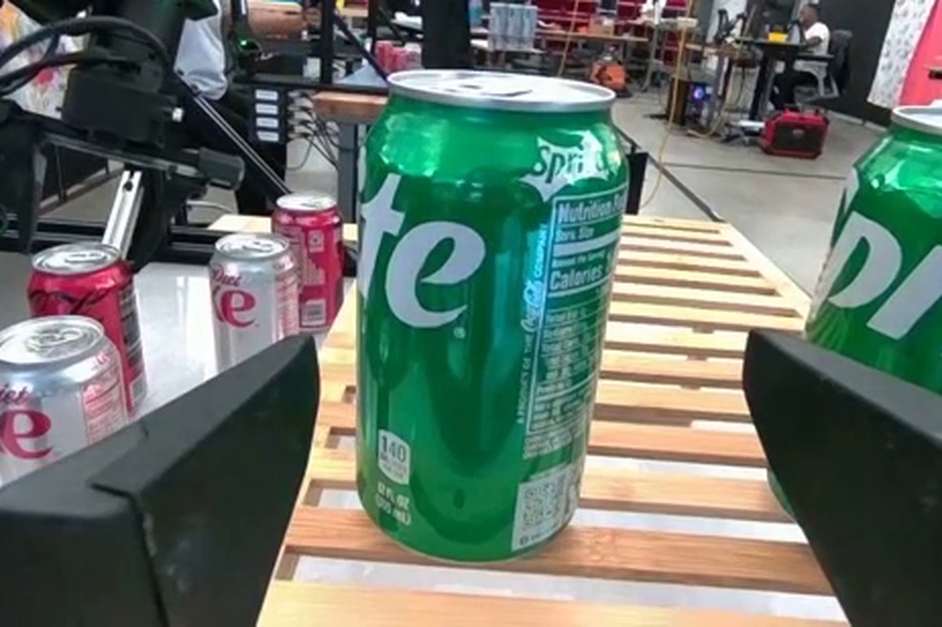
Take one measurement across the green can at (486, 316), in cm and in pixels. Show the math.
True size ≈ 6.1 cm
Edges: (358, 303), (604, 329)
Apparent size = √((604 - 358)² + (329 - 303)²) = 247 px
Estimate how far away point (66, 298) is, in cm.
44.3
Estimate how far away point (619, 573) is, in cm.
18.6
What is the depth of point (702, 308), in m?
0.367
